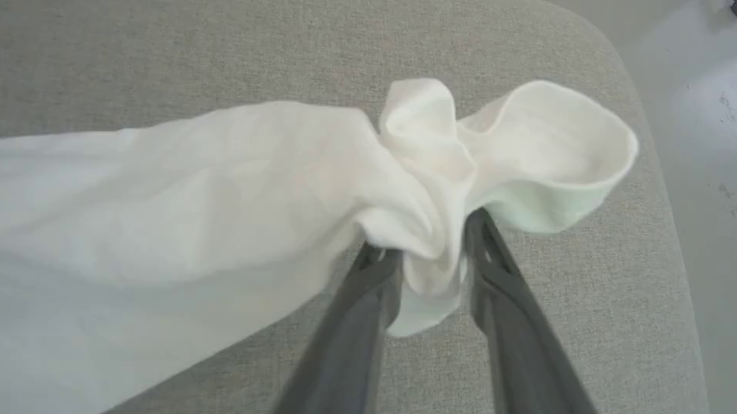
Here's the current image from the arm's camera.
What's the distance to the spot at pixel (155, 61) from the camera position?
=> 20.3 cm
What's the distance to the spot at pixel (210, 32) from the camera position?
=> 21.6 cm
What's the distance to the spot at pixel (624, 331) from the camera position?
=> 23.5 cm
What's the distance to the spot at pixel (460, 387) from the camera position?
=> 19.9 cm
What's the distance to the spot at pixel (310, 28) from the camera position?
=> 23.3 cm
